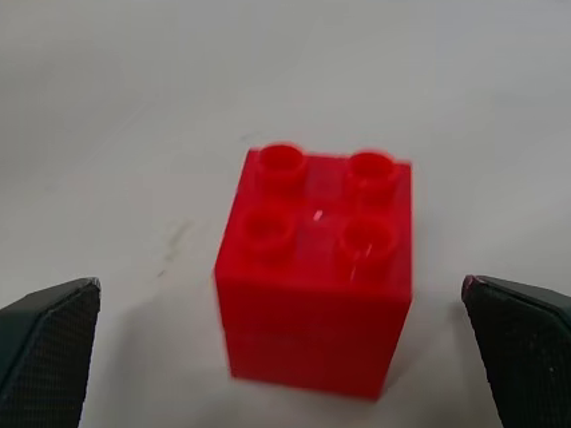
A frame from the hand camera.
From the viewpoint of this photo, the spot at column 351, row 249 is 3.5 in away.
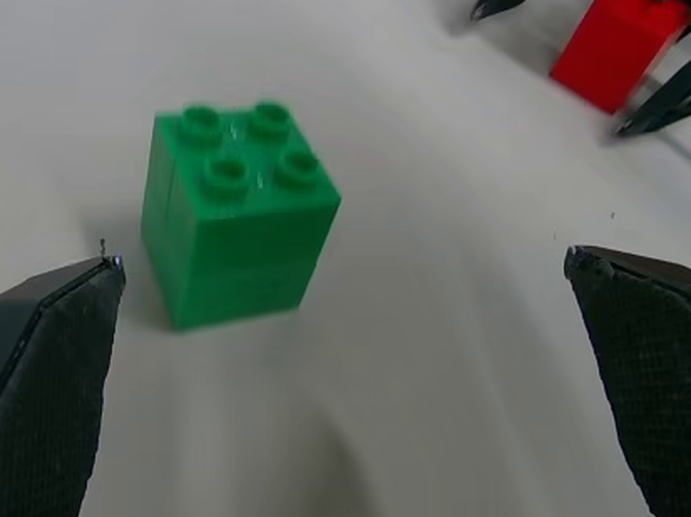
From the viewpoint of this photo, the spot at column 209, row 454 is 5.0 in away.
